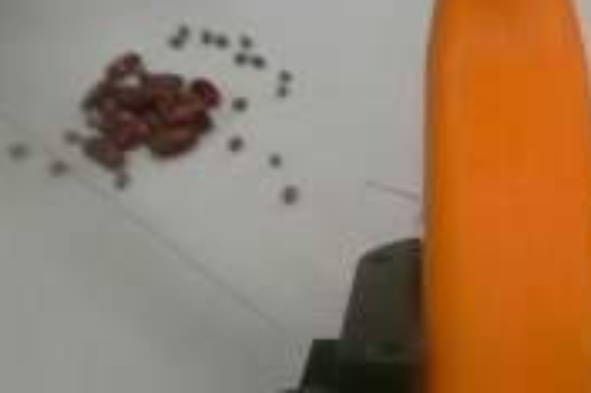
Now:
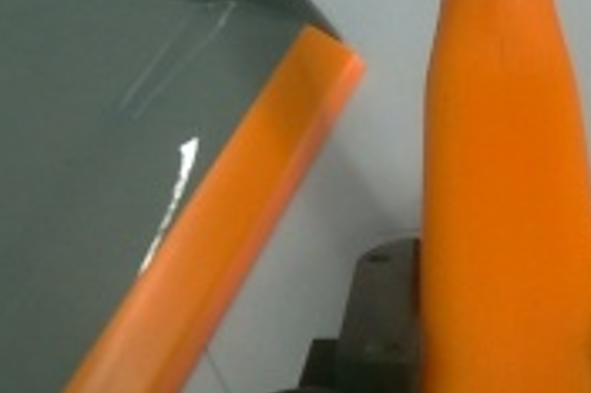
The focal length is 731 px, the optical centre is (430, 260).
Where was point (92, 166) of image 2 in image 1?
out of view
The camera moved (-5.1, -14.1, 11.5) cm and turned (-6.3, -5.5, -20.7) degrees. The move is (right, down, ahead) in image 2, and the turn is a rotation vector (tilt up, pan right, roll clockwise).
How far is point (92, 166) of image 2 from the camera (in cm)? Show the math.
Same point in image 1: out of view, so can't triangulate
Estimated depth: about 15.8 cm
